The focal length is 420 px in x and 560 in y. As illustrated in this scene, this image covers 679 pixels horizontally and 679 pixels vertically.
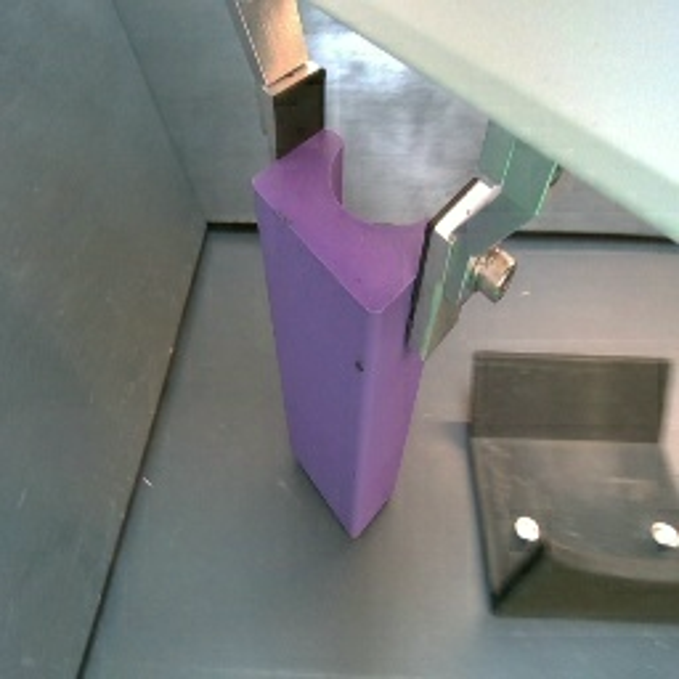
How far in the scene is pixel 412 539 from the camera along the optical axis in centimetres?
23.7

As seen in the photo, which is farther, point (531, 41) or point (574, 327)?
point (574, 327)

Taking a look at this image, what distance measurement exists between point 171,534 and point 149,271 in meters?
0.139

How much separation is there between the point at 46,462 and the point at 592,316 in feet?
1.207

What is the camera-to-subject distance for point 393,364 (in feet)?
0.503

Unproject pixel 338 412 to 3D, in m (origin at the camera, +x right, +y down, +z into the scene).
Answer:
(0.003, 0.023, 0.181)

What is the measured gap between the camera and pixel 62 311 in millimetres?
242

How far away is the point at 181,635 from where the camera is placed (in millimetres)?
215

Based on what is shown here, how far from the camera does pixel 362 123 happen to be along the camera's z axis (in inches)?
13.60

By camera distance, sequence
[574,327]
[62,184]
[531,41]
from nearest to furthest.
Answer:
[531,41] < [62,184] < [574,327]

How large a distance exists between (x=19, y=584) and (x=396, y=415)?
0.610 feet

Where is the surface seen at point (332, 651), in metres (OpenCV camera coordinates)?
(0.001, 0.119, 0.211)

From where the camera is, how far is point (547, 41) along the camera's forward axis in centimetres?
6.0

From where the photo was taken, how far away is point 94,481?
0.756 feet

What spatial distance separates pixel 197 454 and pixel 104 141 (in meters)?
0.183

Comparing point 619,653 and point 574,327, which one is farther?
point 574,327

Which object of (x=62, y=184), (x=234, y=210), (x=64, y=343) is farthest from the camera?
(x=234, y=210)

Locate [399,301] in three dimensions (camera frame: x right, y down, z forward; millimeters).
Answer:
(21, -10, 131)

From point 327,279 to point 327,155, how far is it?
4.5 cm

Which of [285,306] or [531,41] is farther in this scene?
[285,306]

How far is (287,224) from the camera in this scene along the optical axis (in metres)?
0.144

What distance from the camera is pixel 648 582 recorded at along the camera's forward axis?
17.4 cm

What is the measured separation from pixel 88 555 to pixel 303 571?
0.376ft
